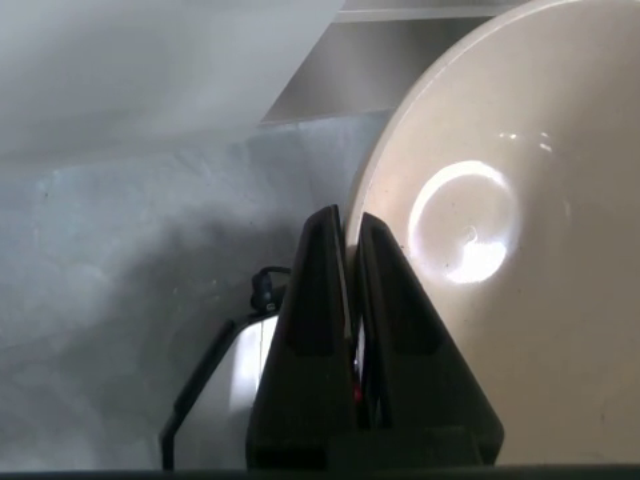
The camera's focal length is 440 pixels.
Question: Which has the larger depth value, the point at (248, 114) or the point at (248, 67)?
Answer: The point at (248, 114) is further.

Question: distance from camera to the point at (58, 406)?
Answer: Somewhere near 61.4 cm.

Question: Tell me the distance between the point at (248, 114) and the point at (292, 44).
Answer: Straight line: 15.5 cm.

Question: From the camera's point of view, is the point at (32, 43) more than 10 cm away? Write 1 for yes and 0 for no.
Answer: 1

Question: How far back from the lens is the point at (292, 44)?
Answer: 34.5 cm or so.

